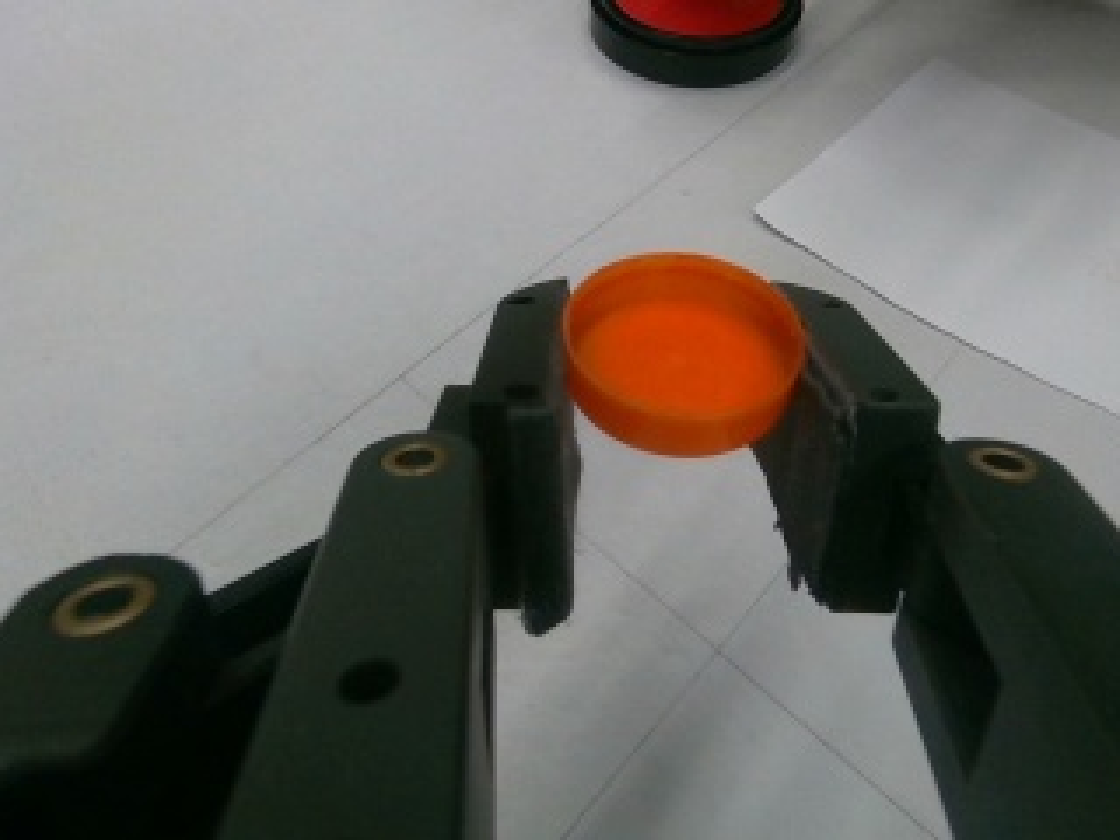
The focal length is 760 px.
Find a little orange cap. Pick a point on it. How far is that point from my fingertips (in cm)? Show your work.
Where the fingertips would meet: pixel (649, 387), depth ~ 10.8 cm
Little orange cap: pixel (684, 372), depth ~ 7.9 cm
Forward = object depth - fingertip depth = 7.9 - 10.8 = -2.9 cm
Right of the fingertips ~ 0.2 cm
Down from the fingertips ~ 0.0 cm
Straight-line distance = sqrt(forward**2 + right**2 + down**2) = sqrt((-2.9)**2 + 0.2**2 + 0.0**2) = 2.9 cm
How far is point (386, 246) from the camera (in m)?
0.197
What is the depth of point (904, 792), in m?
0.132
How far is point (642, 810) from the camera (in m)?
0.129
